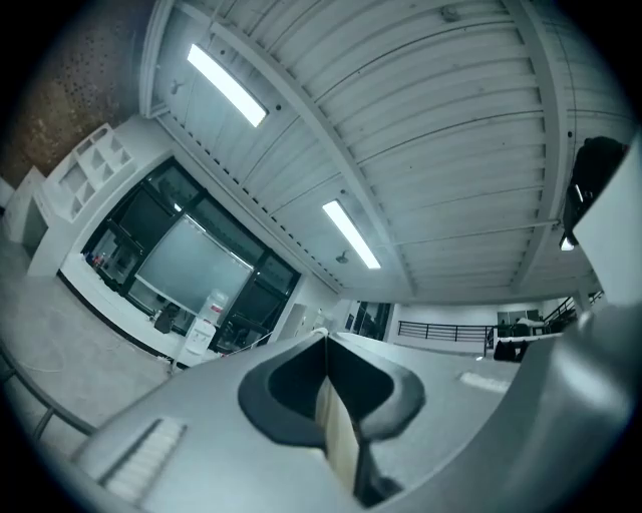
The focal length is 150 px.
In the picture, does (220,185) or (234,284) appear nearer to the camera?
(220,185)

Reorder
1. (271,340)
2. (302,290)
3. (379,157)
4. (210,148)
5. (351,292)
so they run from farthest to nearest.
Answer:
1. (351,292)
2. (302,290)
3. (271,340)
4. (210,148)
5. (379,157)

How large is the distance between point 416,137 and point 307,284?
303.4 centimetres

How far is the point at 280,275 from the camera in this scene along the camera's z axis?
3.230m

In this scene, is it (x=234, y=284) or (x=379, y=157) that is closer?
(x=379, y=157)

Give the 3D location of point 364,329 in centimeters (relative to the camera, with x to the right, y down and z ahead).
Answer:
(159.7, 266.7, 533.2)

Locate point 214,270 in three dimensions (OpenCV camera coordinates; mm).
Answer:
(-1843, 186, 2250)

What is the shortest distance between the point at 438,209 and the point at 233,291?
3258 mm

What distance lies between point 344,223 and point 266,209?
5.348 ft

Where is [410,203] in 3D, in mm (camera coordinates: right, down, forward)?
(972, -611, 1475)

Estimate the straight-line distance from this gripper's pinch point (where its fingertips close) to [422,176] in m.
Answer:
1.670

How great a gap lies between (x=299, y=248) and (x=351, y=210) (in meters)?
1.543

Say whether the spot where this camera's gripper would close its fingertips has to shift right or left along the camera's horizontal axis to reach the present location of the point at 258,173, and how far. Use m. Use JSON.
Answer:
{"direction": "left", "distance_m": 0.927}

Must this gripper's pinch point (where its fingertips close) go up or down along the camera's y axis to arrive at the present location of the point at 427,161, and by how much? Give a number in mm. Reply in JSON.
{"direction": "up", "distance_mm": 931}

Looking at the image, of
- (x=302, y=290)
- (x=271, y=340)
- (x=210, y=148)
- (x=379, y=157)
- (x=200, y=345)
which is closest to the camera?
(x=379, y=157)

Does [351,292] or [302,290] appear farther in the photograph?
[351,292]

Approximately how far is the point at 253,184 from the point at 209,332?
7.315 ft

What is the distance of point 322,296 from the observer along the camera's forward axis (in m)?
3.564

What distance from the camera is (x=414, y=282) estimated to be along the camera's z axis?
2603 millimetres

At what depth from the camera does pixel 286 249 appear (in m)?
2.905

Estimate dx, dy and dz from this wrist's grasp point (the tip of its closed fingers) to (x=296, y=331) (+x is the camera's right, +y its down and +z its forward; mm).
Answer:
(-457, 1190, 2328)

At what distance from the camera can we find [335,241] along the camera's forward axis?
2566 mm

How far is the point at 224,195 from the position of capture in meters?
2.162

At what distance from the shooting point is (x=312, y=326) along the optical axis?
270.6 cm

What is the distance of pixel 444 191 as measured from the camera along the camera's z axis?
1.190 meters

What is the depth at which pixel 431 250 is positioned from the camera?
1.859m

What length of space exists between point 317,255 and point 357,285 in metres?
1.264
